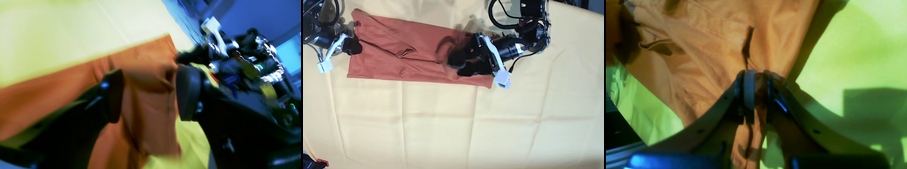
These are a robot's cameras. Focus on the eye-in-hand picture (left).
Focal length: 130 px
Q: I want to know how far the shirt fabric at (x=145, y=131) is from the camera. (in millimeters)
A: The shirt fabric at (x=145, y=131) sits about 187 millimeters away.
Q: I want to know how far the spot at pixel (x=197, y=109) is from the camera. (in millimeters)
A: The spot at pixel (x=197, y=109) sits about 87 millimeters away.
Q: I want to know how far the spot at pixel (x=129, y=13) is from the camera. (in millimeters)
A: The spot at pixel (x=129, y=13) sits about 317 millimeters away.
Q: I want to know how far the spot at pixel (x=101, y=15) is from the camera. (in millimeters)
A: The spot at pixel (x=101, y=15) sits about 244 millimeters away.
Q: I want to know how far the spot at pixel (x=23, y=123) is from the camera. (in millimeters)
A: The spot at pixel (x=23, y=123) sits about 114 millimeters away.
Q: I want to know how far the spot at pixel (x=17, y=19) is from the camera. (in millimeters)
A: The spot at pixel (x=17, y=19) sits about 145 millimeters away.
